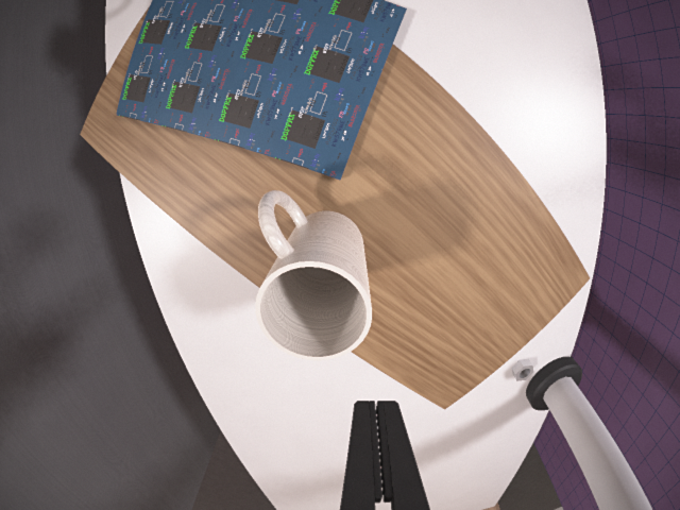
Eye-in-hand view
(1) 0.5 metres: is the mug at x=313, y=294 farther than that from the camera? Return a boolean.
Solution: False
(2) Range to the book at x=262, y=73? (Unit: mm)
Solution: 213 millimetres
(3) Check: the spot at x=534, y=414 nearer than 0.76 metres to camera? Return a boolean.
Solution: True
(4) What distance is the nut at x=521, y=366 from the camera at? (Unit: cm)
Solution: 31.7 centimetres
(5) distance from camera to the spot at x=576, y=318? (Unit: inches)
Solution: 11.9 inches
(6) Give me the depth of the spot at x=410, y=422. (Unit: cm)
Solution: 36.7 centimetres
